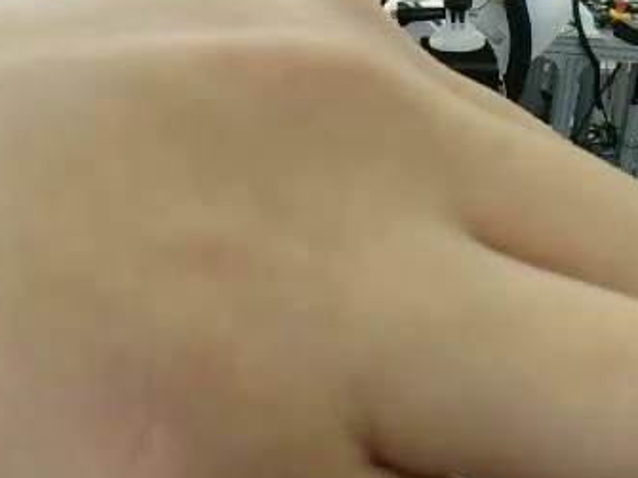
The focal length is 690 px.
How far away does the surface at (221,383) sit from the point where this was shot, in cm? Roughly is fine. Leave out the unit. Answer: 6
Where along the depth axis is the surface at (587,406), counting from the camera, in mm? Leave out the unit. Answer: 61
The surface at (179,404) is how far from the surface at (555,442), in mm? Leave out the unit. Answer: 36
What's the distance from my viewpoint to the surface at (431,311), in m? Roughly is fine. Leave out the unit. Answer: 0.06
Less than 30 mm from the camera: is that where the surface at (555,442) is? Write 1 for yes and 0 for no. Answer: 0
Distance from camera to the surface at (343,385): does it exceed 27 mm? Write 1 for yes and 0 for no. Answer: 1
